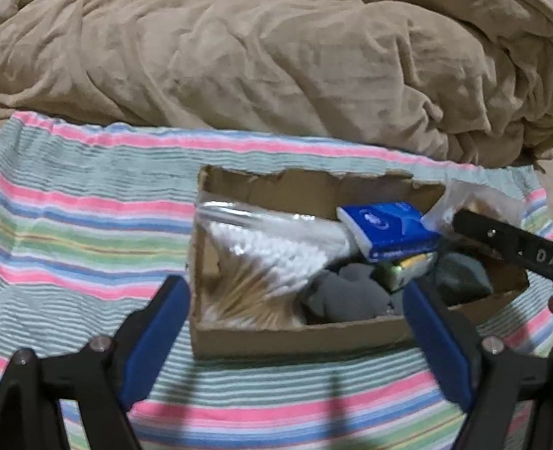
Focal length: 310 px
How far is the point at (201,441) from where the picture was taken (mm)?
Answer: 149 millimeters
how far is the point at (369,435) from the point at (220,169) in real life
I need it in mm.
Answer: 218 millimeters
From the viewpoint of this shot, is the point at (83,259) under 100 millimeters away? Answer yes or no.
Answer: no
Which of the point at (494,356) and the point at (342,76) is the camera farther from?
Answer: the point at (342,76)
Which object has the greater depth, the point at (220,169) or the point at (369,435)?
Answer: the point at (220,169)
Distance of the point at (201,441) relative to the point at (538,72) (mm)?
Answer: 603 millimeters
